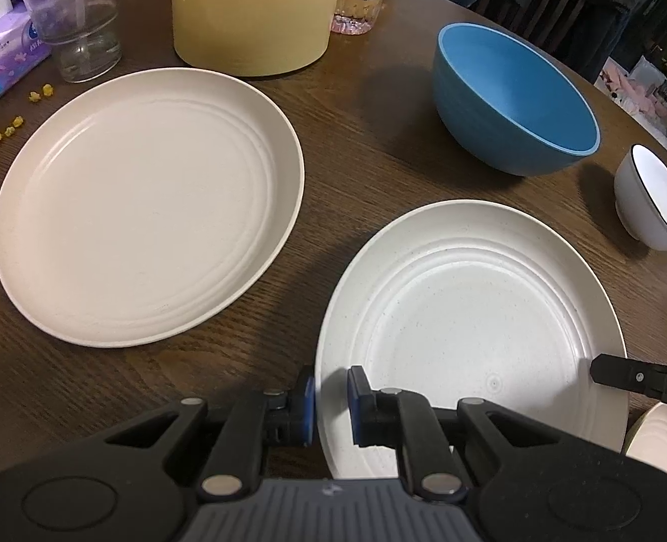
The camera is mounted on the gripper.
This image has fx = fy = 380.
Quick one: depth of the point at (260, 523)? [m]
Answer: about 0.047 m
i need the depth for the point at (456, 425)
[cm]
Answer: about 9.0 cm
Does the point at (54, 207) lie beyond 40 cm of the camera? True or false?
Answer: false
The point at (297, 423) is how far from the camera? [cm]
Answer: about 9.7 cm
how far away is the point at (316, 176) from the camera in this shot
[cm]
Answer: about 24.5 cm
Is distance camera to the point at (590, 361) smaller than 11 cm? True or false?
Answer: false
